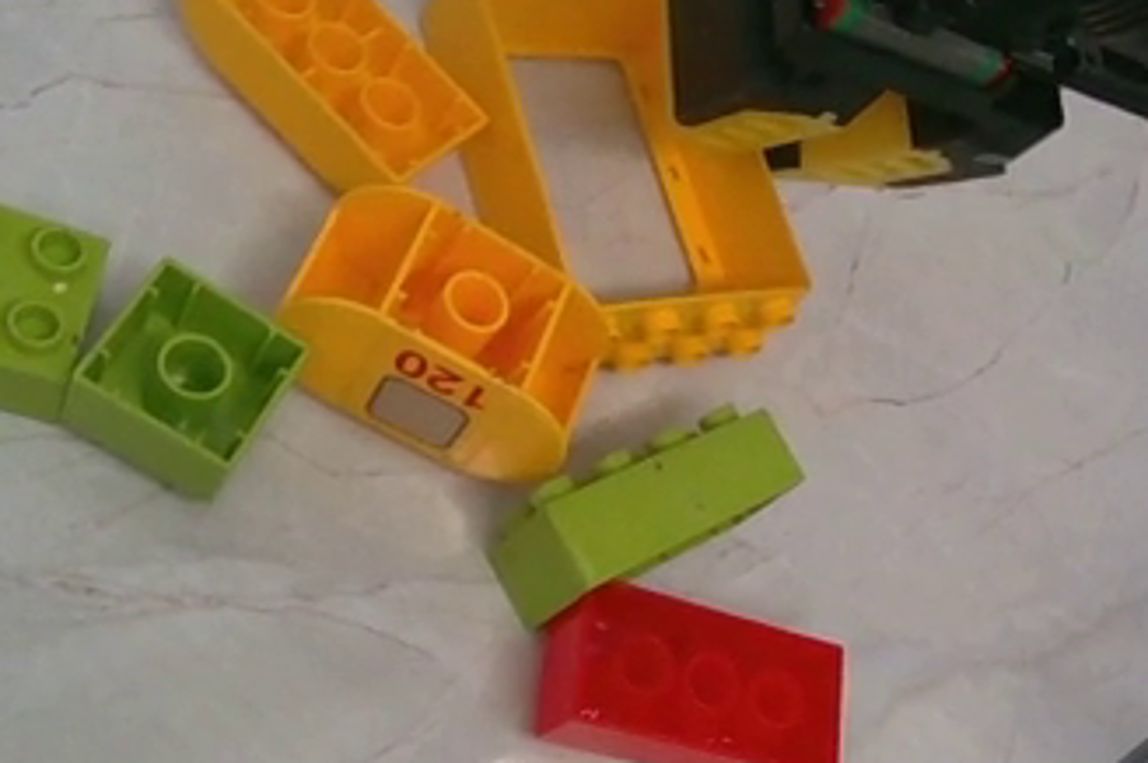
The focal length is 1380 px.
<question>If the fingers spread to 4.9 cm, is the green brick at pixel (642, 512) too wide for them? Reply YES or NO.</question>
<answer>NO</answer>
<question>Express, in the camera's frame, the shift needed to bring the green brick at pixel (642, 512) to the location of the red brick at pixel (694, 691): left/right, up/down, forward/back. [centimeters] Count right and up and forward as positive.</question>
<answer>+1.1, -3.7, +0.3</answer>
